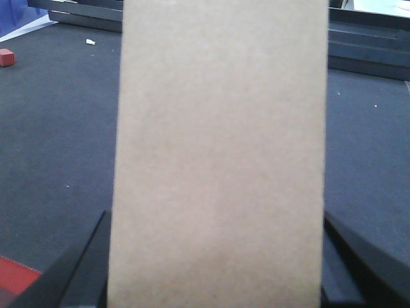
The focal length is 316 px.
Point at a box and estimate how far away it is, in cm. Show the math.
Pixel: (218, 128)
Edge pixels: (116, 151), (324, 156)
Span in pixels = sqrt((324 - 116)**2 + (156 - 151)**2) = 208 px
True span ~ 5.4 cm
Distance = focal length * true span / span in pixels = 316 * 5.4 / 208 = 8.2 cm
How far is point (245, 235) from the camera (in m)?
0.081
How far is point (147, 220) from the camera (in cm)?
8.1
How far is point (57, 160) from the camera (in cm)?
57.3
